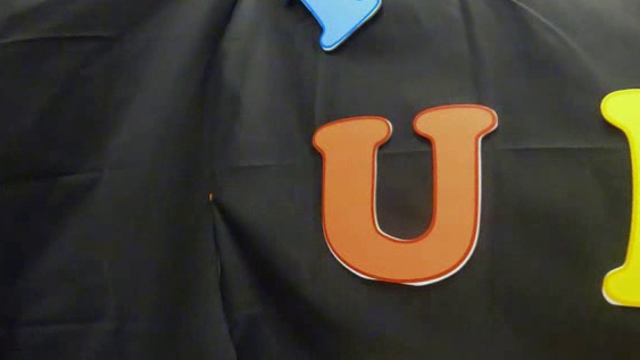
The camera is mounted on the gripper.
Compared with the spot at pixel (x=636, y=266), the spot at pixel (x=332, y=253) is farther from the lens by 284 millimetres.
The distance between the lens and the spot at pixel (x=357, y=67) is 596 millimetres.
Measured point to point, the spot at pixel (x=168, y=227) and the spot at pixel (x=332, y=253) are 348 millimetres apart.
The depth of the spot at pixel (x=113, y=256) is 633 millimetres.
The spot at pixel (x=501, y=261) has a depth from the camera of 396 millimetres.
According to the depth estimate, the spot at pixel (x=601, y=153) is 333 millimetres from the camera.
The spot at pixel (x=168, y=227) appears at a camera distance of 686 millimetres.
